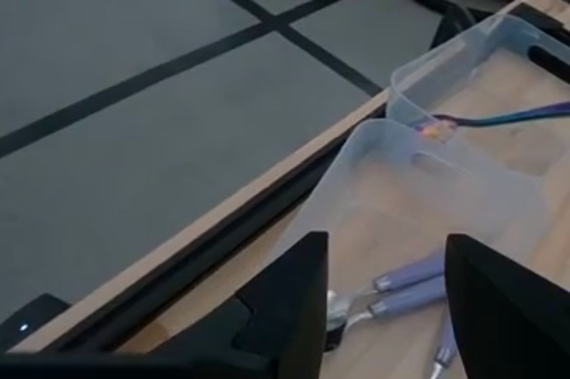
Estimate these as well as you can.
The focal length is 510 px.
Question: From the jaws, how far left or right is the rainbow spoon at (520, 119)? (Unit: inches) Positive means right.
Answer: 5.8

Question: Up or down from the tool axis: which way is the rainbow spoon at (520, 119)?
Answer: down

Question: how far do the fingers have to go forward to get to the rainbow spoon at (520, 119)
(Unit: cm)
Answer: 36.4

